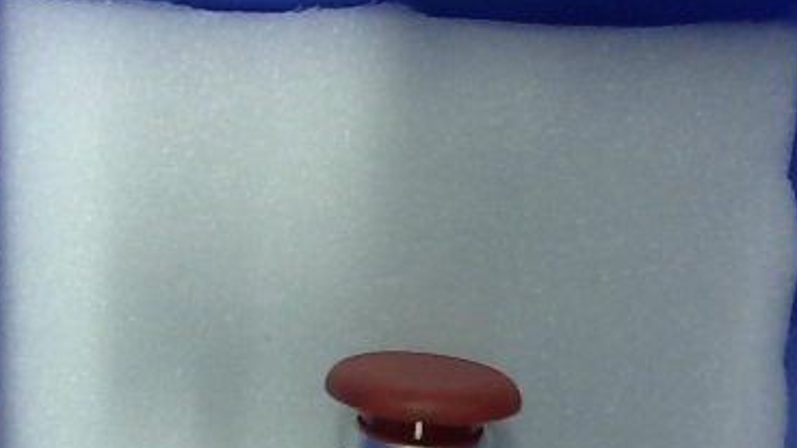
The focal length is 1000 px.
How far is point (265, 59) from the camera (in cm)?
21.3
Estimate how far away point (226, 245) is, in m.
0.217
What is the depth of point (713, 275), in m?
0.213
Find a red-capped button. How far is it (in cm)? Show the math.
Location: (414, 399)
Endpoints: (329, 393), (520, 403)
Apparent size = √((520 − 329)² + (403 − 393)²) = 191 px
Real size ≈ 3.6 cm
Distance from the camera = focal length × real size / apparent size = 1000 × 3.6 / 191 = 18.8 cm
